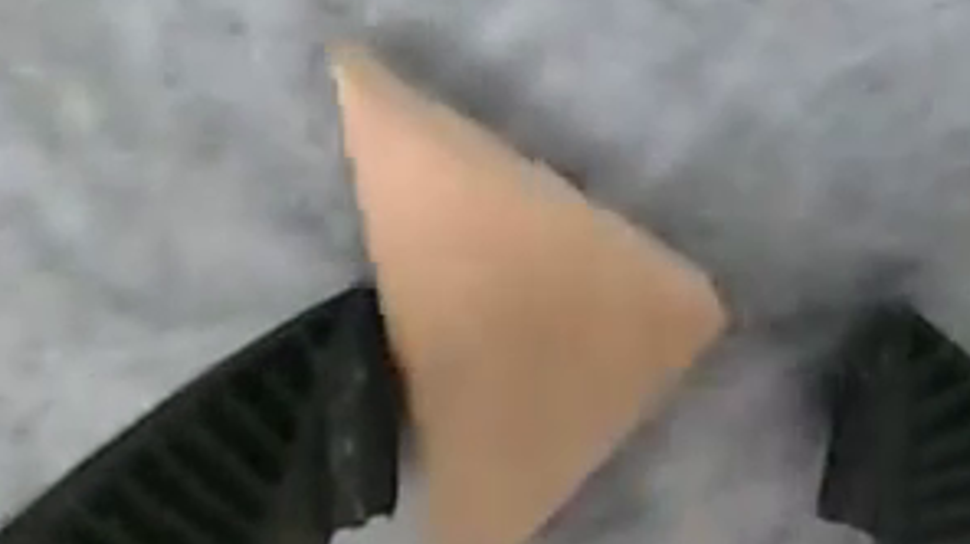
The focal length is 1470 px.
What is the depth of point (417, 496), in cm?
12.6
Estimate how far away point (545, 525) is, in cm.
12.6
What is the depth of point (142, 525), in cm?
9.8
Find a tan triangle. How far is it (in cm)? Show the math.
Pixel: (542, 319)
Edges: (386, 319), (677, 253)
Size in the image = √((677 - 386)² + (319 - 253)²) = 298 px
Physical size ≈ 2.3 cm
Depth = focal length × physical size / size in the image = 1470 × 2.3 / 298 = 11.3 cm
